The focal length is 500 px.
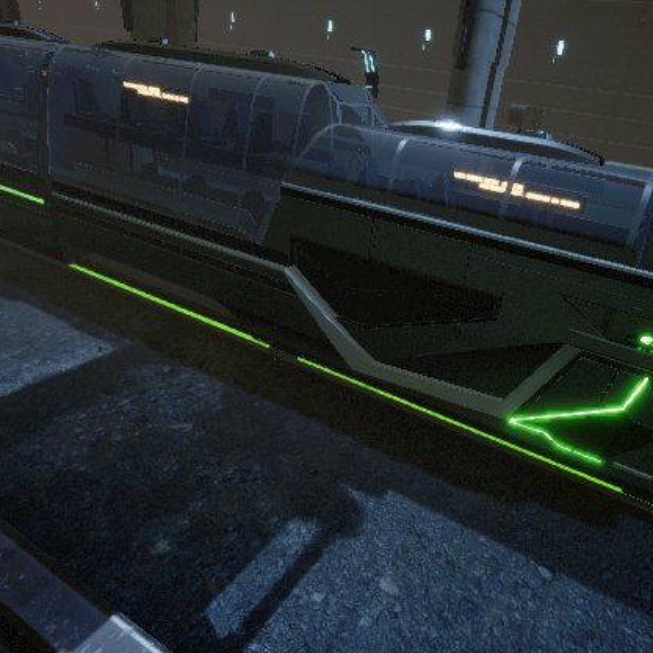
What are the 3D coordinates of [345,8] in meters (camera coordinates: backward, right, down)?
(-25.06, 1.08, -15.92)

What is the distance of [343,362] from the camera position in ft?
31.6

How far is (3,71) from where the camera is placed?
527 inches

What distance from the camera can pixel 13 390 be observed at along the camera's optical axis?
33.4 ft

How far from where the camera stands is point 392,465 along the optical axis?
8.81m

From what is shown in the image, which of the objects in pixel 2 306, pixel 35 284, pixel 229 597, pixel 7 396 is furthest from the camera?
pixel 35 284

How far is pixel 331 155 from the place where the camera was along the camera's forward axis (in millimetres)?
10458

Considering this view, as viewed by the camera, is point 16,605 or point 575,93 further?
point 575,93

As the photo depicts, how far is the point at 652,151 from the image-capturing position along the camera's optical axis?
19249mm

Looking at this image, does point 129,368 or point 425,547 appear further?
point 129,368

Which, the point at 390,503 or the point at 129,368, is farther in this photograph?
the point at 129,368

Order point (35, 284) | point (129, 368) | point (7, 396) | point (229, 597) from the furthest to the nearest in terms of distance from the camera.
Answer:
point (35, 284) → point (129, 368) → point (7, 396) → point (229, 597)

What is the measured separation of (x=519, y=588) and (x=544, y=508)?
177 cm

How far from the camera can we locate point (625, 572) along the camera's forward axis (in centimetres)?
698

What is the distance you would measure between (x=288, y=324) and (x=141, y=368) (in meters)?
3.63

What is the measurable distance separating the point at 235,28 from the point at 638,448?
30574mm

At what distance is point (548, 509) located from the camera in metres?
8.03

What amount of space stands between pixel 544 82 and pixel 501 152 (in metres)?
3.36

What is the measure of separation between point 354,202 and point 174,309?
720cm

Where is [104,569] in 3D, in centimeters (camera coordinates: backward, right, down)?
(-682, -280, 312)

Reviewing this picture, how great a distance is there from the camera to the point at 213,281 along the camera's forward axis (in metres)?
10.3

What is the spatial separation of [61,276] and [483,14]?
12917 millimetres

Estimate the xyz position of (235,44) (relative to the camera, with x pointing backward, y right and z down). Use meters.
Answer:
(-29.74, -5.06, -16.33)
